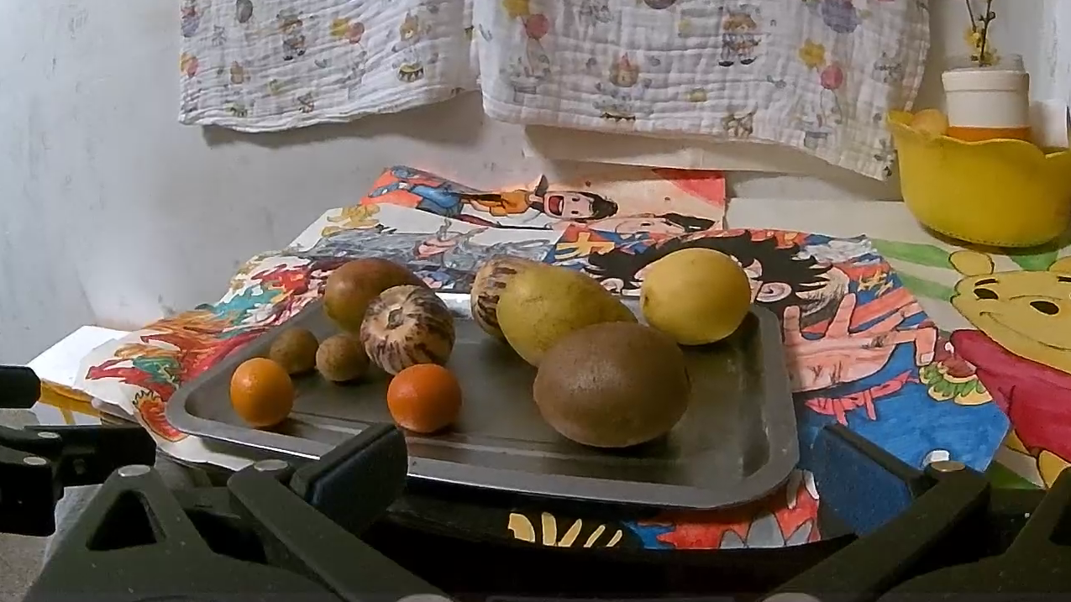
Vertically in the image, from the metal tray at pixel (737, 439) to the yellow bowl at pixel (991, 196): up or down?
Up

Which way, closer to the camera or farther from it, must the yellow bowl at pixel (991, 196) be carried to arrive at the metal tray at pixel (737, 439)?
Closer

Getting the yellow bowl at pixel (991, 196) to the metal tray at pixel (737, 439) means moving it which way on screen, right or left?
Left

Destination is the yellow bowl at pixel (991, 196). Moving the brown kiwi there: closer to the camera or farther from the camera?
Farther

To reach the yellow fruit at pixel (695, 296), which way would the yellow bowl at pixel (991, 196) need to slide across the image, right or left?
Left

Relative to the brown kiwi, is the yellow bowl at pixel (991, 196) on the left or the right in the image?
Right

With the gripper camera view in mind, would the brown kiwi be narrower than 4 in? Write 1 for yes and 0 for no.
1

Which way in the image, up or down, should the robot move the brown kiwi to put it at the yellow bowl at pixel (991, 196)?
Up

